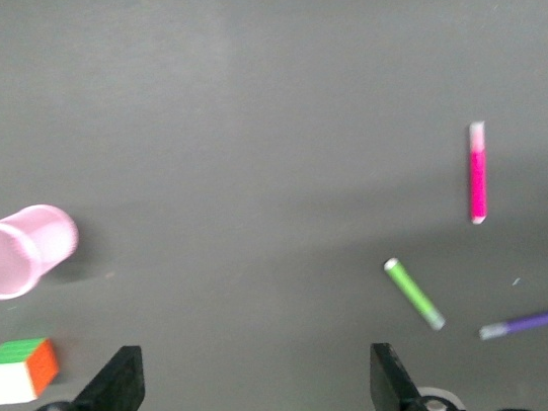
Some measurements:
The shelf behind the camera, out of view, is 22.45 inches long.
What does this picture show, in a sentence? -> It shows a robot gripper's view of a grey surface with a cup, a colourful cube and three markers on it.
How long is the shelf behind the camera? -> 22.45 inches
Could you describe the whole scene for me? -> A plain grey surface has a few colourful items scattered over it. A light pink cup lies on its side at the left, with a cube showing green, orange and white faces below it, while pink, green and purple markers lie on the right. Two dark gripper fingers reach in from the bottom edge.
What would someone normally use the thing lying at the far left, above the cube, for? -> It is a cup, normally used for holding drinks.
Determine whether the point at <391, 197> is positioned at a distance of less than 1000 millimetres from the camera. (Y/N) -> Y
